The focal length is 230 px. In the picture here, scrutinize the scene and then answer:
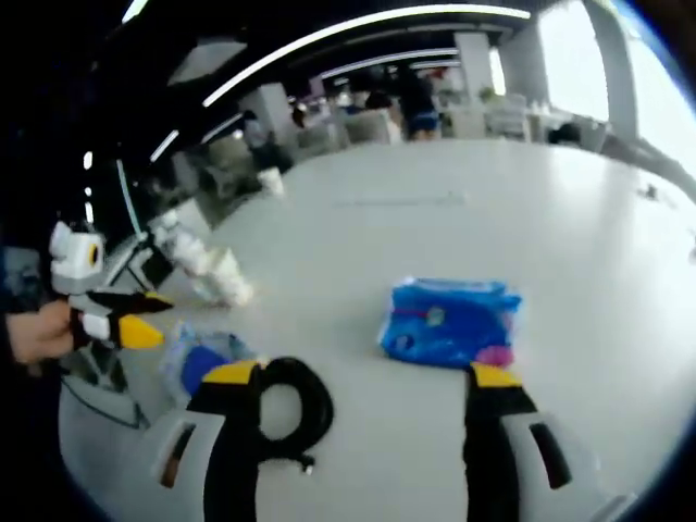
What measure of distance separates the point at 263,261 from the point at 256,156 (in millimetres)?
3319

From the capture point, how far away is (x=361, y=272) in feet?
1.056

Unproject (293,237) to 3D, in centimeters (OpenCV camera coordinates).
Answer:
(-13.4, -5.9, 45.8)

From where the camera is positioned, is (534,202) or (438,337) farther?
(534,202)

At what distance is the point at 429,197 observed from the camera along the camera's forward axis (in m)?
0.447

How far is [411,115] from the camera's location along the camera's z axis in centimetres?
202.5

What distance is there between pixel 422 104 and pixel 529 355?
100.80 inches

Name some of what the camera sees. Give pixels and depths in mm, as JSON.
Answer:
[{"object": "pouch", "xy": [203, 360], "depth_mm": 237}, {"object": "blue packet", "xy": [452, 323], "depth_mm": 205}]

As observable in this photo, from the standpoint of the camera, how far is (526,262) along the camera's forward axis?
0.252 metres

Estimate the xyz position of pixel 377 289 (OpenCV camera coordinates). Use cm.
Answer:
(2.4, 3.0, 29.0)

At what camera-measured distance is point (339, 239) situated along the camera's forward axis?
405 millimetres

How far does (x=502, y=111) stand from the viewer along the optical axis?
194.3 cm

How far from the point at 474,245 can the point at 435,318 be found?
0.500 feet

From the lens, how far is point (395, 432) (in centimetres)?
15.6

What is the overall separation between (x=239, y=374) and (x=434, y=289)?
0.183 m

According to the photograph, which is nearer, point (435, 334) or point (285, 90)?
point (435, 334)

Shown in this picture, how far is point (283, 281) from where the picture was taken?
13.91 inches

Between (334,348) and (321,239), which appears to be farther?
(321,239)
